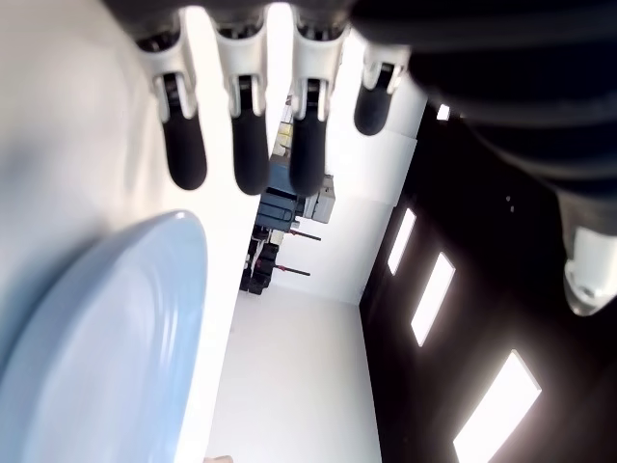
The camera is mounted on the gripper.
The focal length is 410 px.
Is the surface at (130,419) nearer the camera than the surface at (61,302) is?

Nope.

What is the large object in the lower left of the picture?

It is a pale blue plate or shallow dish.

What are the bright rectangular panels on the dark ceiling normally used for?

Lighting the room

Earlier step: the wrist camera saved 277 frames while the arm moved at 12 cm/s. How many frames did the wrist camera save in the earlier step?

277 frames

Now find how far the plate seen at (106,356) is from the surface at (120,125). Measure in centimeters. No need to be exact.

8 centimeters.

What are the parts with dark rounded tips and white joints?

They are the fingers of a robot hand.

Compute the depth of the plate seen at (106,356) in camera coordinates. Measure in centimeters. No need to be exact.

12 centimeters.

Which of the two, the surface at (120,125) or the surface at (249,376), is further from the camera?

The surface at (249,376).

